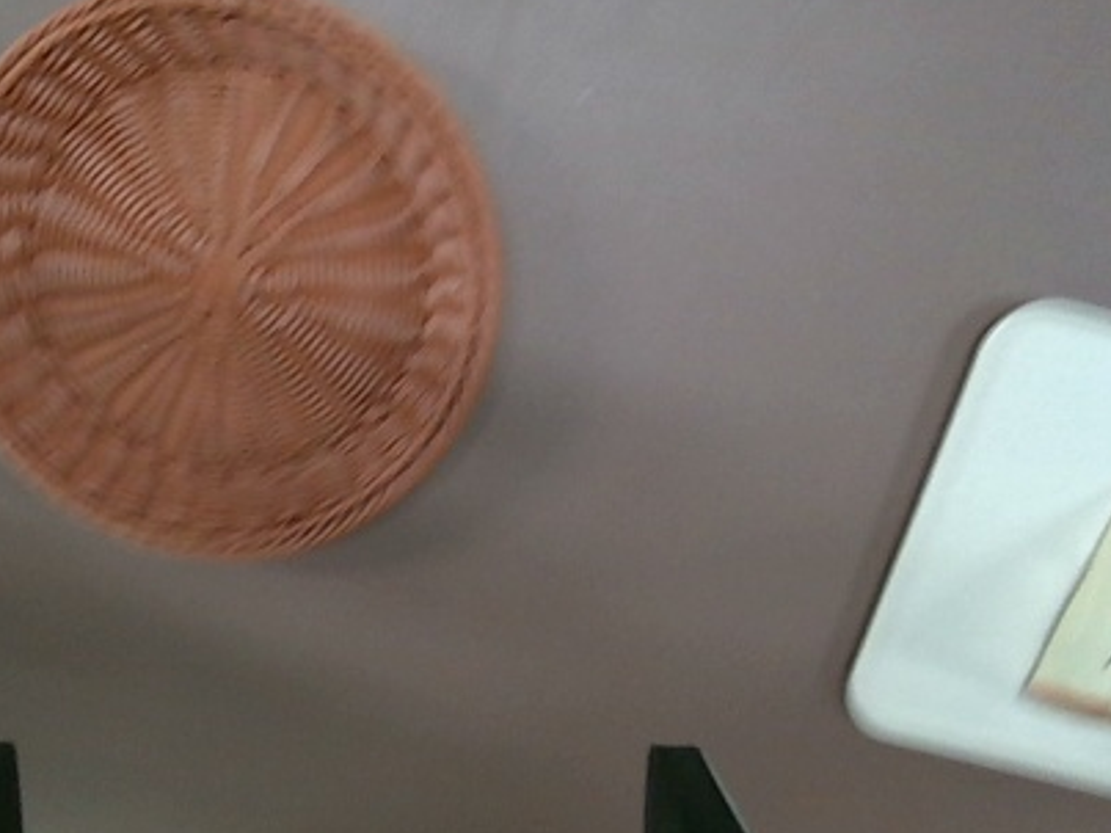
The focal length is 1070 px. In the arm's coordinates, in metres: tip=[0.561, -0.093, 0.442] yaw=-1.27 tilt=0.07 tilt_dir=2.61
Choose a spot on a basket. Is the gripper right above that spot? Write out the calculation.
Basket: pixel (213, 268)
Spot straight below the gripper: (434, 353)
Offset right in the picture ≈ -0.118 m
Offset up in the picture ≈ 0.044 m
Picture right, in the arm's axes = (cos(yaw), sin(yaw)) = (cos(-1.27), sin(-1.27)) = (0.296, -0.955)
Picture up, in the arm's axes = (-sin(yaw), cos(yaw)) = (0.955, 0.296)
Move = offset right × picture right + offset up × picture up = -0.118 × (0.296, -0.955) + 0.044 × (0.955, 0.296) = (0.007, 0.126) m
Target = tip + move = (0.561, -0.093) + (0.007, 0.126) = (0.568, 0.033) m
Distance to move = √(0.007² + 0.126²) = 0.126 m
Lined up (within 0.02 m)? 0.126 ≥ 0.02, so no
